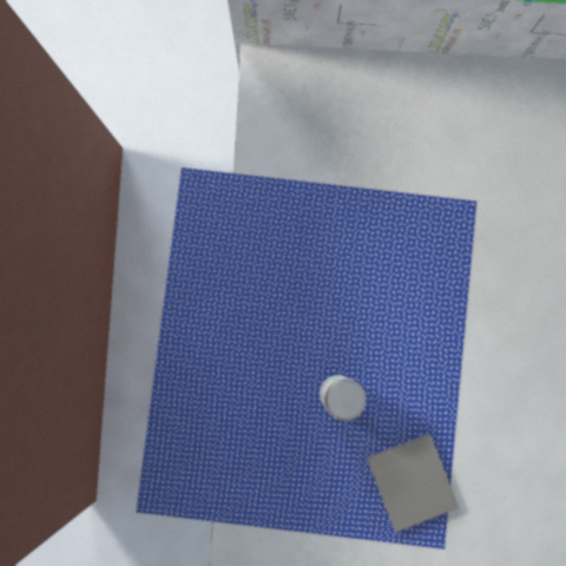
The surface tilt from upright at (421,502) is 90 deg.
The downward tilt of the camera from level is 85 deg.
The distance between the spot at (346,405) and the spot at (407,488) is 19 cm.
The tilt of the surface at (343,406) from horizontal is 0 deg.
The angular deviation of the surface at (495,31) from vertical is 0 deg.
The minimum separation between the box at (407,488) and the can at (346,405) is 7 cm.
